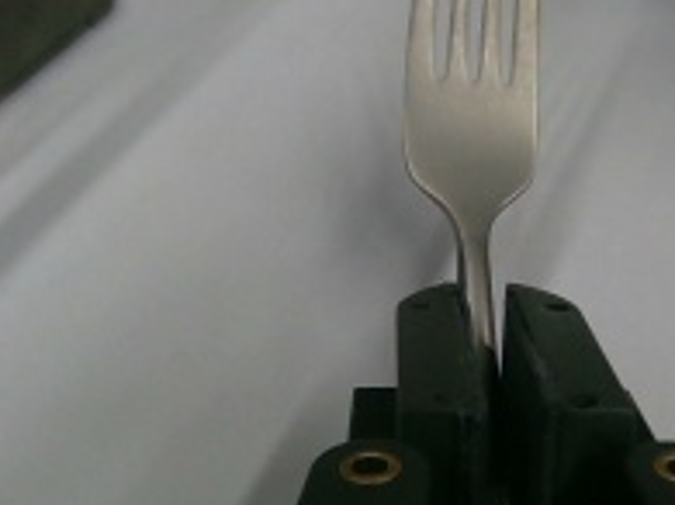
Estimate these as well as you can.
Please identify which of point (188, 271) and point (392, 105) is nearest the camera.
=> Point (188, 271).
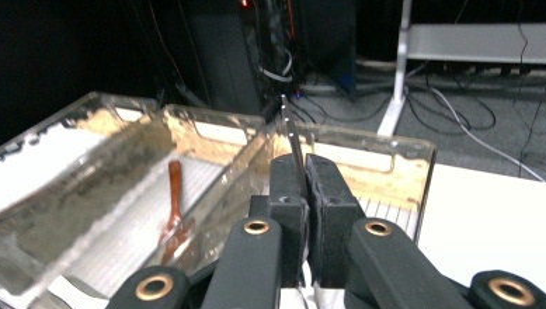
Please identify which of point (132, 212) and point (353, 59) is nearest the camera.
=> Point (132, 212).
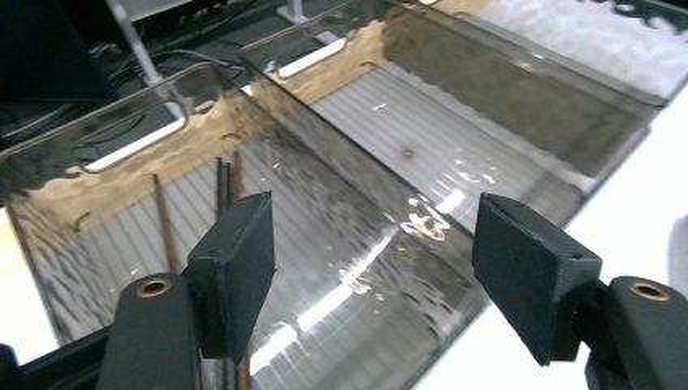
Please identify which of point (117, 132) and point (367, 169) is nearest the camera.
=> Point (367, 169).
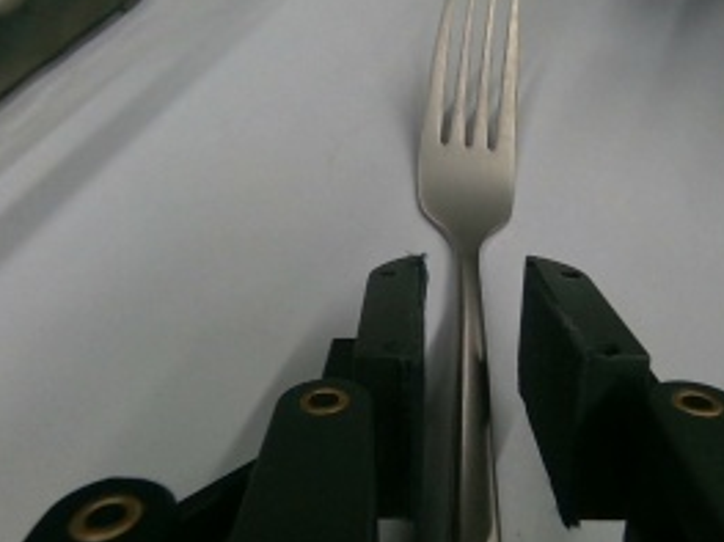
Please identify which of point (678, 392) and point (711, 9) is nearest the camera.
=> Point (678, 392).
